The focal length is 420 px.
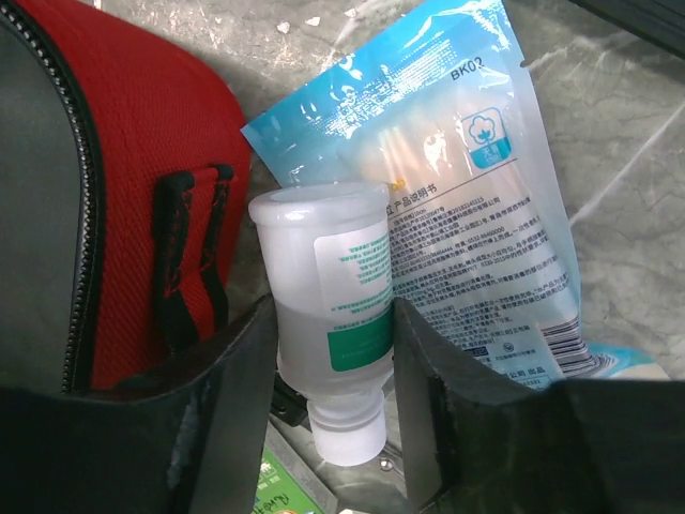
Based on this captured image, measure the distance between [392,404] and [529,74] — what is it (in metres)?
0.140

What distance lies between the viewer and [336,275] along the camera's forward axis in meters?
0.125

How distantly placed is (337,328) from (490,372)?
57 millimetres

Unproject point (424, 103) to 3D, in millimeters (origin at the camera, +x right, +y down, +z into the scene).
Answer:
(25, -52, 143)

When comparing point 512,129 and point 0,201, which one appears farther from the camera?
point 0,201

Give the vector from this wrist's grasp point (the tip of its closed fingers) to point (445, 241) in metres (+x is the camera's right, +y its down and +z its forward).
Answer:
(0.039, -0.023, 0.002)

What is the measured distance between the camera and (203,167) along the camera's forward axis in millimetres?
122

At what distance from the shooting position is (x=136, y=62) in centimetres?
9.9

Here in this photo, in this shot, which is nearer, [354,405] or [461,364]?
[461,364]

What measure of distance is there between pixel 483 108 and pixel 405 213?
0.044 meters

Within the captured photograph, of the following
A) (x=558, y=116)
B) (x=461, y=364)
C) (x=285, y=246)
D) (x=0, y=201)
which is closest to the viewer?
(x=461, y=364)

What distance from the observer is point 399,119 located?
146mm

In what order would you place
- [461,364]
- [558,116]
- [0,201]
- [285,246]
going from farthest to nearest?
[0,201]
[558,116]
[285,246]
[461,364]

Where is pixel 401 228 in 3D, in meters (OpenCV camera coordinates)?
(0.019, -0.010, 0.155)

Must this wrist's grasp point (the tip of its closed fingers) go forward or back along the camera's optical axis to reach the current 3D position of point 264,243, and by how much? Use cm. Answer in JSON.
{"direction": "back", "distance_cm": 1.9}

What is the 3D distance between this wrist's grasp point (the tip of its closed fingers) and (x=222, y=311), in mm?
41

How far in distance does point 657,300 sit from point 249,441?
0.510ft

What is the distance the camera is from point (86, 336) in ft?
0.309

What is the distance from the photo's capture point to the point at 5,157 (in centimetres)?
16.7

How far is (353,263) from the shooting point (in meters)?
0.126

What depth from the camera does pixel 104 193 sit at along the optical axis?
0.087 metres

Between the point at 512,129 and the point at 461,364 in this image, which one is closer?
the point at 461,364

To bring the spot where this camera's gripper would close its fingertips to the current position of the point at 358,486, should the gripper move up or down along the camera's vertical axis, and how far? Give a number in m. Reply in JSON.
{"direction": "down", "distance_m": 0.094}

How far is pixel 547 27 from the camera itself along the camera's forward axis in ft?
0.449

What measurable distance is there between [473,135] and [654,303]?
97 mm

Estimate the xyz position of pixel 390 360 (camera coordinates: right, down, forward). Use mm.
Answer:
(14, 36, 146)
